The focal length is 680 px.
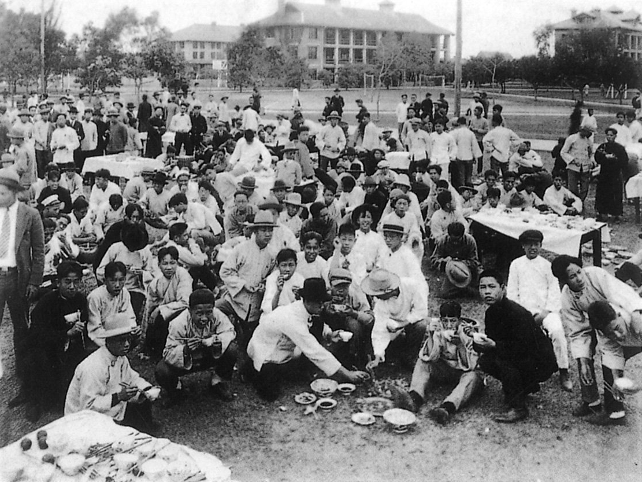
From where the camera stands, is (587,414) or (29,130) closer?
(587,414)

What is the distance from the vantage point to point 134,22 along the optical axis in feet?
69.8

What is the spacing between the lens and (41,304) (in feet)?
19.3

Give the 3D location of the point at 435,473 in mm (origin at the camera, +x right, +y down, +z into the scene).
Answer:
(822, 1668, 4887)

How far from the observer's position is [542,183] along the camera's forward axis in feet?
37.3

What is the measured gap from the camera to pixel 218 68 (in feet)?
99.3

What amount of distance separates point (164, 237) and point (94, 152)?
8907 mm

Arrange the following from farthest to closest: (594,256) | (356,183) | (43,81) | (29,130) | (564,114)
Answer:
(564,114), (43,81), (29,130), (356,183), (594,256)

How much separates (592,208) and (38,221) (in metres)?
10.7

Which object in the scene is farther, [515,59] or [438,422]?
[515,59]

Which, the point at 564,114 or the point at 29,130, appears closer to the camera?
the point at 29,130

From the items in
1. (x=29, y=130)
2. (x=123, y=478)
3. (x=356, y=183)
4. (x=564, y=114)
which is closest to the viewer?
(x=123, y=478)

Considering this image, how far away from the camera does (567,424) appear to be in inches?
217

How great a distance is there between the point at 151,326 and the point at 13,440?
1710 millimetres

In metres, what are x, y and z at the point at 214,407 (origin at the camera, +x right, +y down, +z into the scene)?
(-0.93, 1.45, 5.92)

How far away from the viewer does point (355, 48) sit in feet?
104

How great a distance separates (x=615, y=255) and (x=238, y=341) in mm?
6089

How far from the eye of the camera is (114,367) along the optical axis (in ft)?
16.8

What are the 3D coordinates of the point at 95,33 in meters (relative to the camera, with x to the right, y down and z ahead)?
(-7.23, -6.63, 21.76)

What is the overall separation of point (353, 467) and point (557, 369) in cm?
214

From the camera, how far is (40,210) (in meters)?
9.58

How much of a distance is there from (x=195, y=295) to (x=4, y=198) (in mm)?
1970

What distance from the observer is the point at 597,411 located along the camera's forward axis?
5.61m
